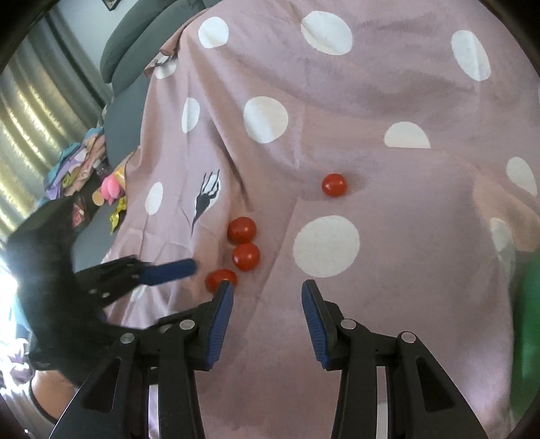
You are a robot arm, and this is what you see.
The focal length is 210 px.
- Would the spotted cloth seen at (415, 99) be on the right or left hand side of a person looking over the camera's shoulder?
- right
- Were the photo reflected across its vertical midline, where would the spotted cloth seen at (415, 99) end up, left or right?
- left
